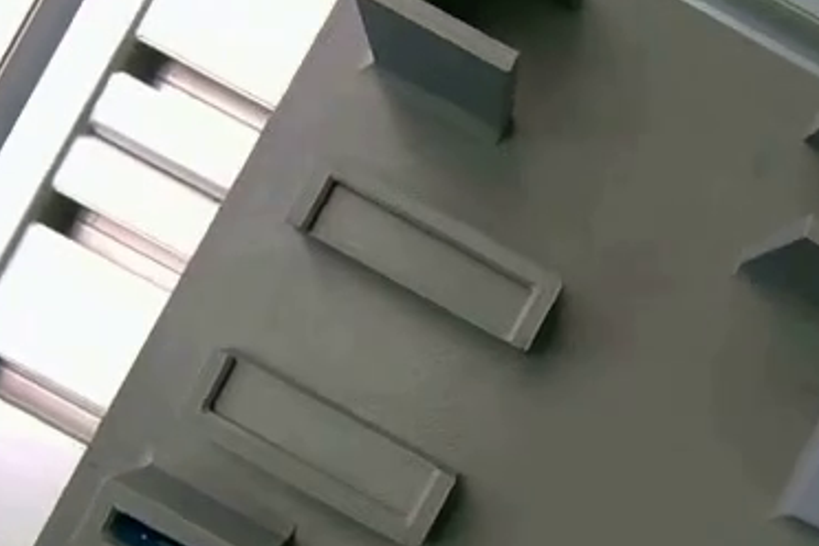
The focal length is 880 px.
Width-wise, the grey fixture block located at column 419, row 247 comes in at 0.7 inches.
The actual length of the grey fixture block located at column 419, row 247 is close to 2.2 inches.
